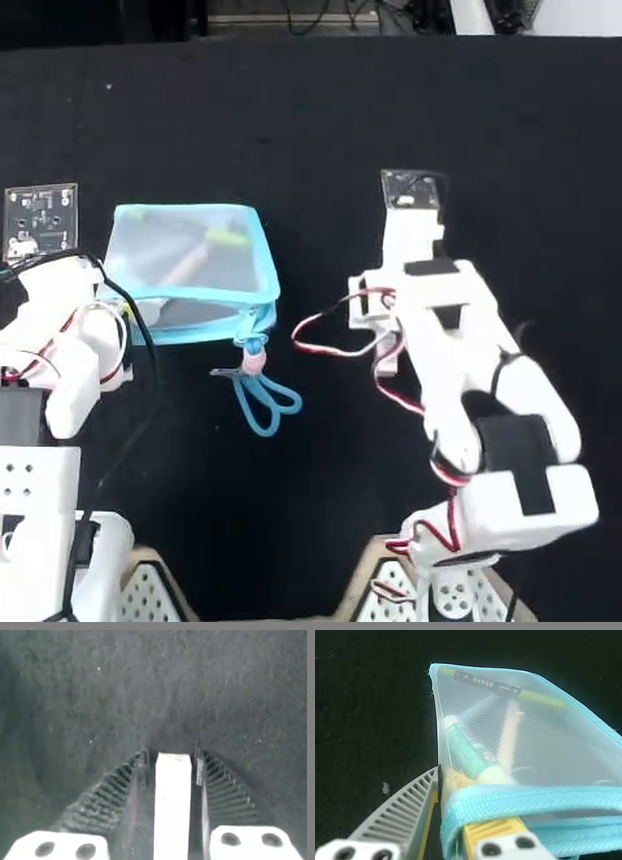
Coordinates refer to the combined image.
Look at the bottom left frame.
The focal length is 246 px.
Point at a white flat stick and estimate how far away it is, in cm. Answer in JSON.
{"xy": [172, 805], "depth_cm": 12.1}
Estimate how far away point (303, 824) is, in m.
0.133
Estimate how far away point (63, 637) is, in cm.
12.5
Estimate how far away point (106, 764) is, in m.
0.139
